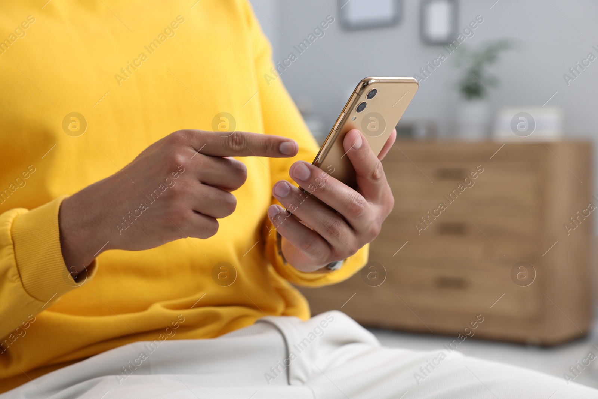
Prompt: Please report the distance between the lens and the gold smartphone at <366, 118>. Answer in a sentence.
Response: From the lens, the gold smartphone at <366, 118> is about 61.4 centimetres away.

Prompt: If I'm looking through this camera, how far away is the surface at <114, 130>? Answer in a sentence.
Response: The surface at <114, 130> appears at a camera distance of 66.4 centimetres.

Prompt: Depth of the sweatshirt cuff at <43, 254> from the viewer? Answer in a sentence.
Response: The image puts the sweatshirt cuff at <43, 254> at a depth of 59.1 centimetres.

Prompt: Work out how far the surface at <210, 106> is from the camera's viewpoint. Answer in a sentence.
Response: From where the picture was taken, the surface at <210, 106> is about 69.9 centimetres away.

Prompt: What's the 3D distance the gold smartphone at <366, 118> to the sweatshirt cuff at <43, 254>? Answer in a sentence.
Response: The straight-line distance between the gold smartphone at <366, 118> and the sweatshirt cuff at <43, 254> is 28.0 centimetres.

